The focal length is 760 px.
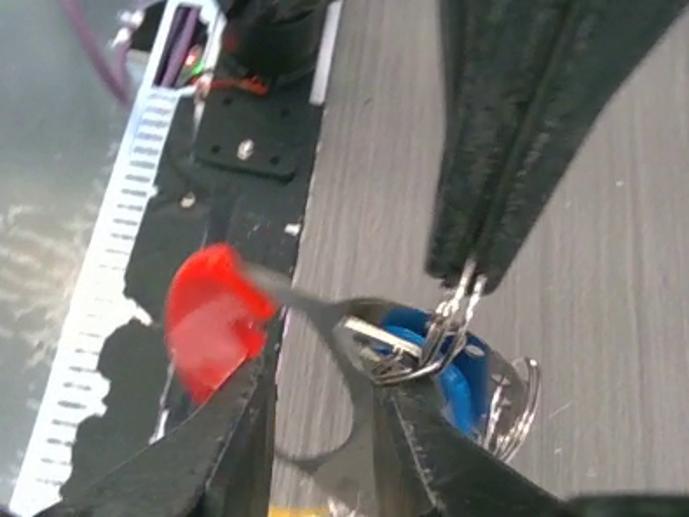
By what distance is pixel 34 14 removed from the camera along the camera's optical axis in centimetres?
54.3

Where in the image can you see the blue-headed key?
[454, 372]

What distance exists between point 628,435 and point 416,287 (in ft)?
0.520

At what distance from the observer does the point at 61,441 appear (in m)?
0.414

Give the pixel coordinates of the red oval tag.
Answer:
[210,318]

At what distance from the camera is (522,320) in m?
0.483

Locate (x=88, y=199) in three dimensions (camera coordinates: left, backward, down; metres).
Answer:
(0.164, -0.482, -0.037)

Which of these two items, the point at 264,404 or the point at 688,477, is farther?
the point at 688,477

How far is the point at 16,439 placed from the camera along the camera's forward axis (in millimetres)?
412

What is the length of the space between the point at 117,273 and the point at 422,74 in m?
0.264

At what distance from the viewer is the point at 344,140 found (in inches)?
20.79

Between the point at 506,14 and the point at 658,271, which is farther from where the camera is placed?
the point at 658,271

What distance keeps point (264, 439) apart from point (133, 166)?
0.394 meters

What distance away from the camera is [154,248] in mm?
472

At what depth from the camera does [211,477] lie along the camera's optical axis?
0.291 ft

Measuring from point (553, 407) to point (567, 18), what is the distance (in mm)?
387

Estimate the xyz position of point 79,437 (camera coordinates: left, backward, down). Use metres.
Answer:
(0.148, -0.416, 0.100)

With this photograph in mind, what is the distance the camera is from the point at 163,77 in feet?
1.743
